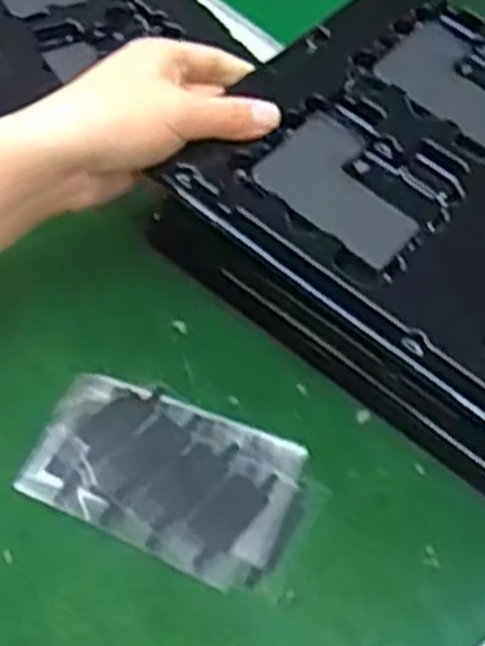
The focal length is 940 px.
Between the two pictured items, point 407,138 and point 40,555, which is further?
point 407,138

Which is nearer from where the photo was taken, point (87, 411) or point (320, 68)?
point (87, 411)

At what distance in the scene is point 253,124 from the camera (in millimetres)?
431

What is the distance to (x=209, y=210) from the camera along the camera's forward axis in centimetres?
41.9

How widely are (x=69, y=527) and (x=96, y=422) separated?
4.7 cm

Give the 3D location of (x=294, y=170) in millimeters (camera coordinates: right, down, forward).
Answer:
(24, -72, 436)

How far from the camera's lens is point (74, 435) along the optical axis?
40.5cm

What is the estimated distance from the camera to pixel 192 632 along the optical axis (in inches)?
14.26

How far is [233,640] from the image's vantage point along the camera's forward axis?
0.361m

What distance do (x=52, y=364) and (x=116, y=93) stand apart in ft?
0.420

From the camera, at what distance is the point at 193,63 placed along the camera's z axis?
17.49 inches

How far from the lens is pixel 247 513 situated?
1.284 ft

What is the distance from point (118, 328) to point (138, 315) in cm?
1.2

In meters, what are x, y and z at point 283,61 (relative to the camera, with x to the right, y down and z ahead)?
(0.021, -0.136, 0.479)

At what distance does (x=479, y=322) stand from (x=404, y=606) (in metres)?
0.118

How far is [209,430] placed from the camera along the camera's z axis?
1.355 feet

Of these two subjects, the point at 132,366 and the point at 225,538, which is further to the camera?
the point at 132,366

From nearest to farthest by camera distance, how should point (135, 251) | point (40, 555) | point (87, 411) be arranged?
point (40, 555), point (87, 411), point (135, 251)

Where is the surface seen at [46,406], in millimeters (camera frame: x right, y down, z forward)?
(-87, 37, 421)

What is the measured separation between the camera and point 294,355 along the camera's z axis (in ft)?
1.456

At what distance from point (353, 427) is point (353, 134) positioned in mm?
141

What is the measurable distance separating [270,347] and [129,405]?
0.073 m

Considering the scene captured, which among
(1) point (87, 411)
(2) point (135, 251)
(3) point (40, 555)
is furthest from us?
(2) point (135, 251)
